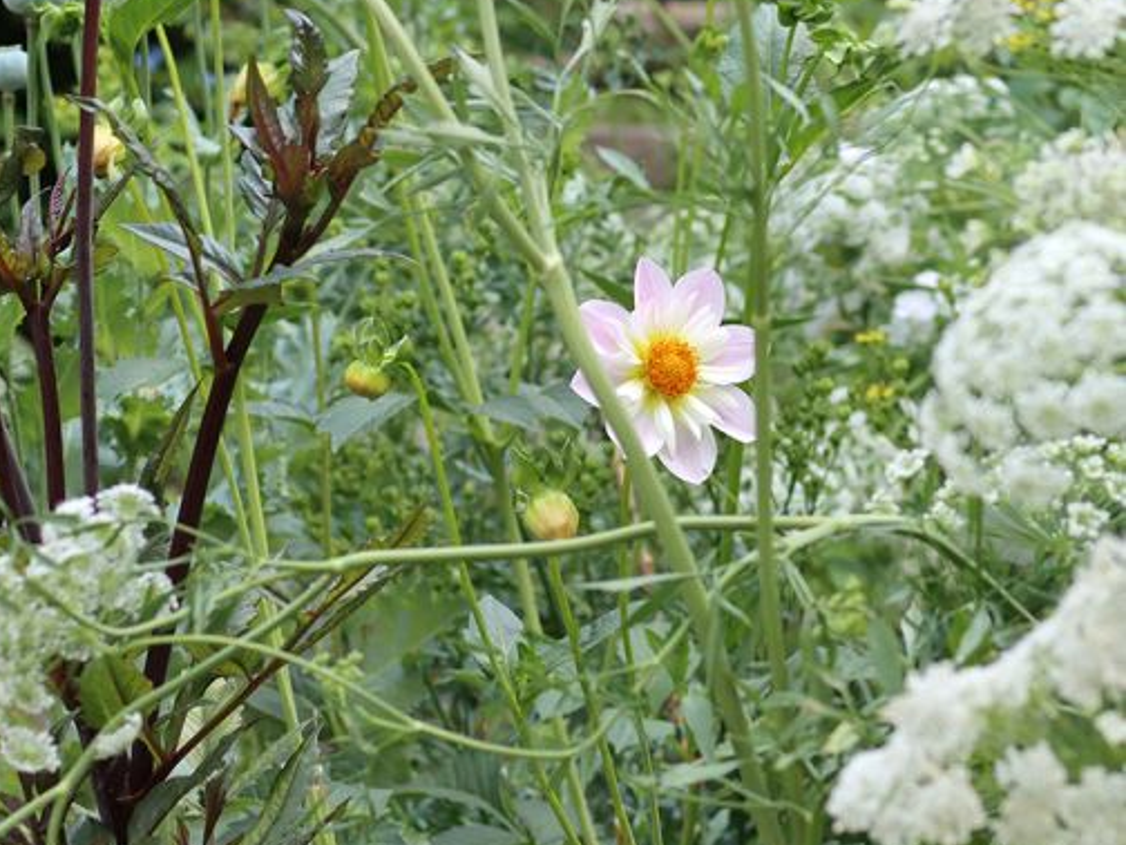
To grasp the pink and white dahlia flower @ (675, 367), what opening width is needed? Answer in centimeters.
7.8
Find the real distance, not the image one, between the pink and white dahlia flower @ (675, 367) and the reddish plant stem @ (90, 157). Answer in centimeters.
24.1
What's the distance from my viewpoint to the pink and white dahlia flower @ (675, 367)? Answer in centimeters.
122.4
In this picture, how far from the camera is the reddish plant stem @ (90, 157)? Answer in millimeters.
1114
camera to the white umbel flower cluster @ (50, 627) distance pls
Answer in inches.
39.4
